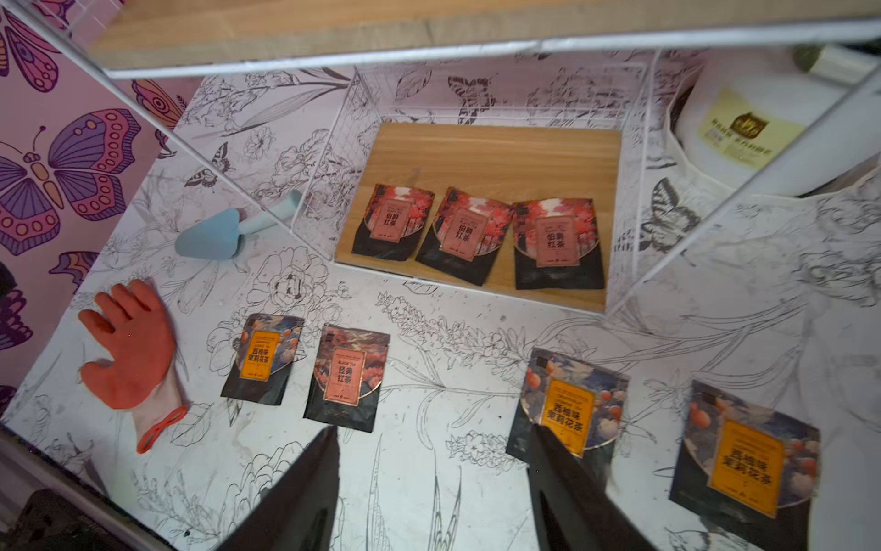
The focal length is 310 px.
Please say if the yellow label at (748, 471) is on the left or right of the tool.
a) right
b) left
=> a
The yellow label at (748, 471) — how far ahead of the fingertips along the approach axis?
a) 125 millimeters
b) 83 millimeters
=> b
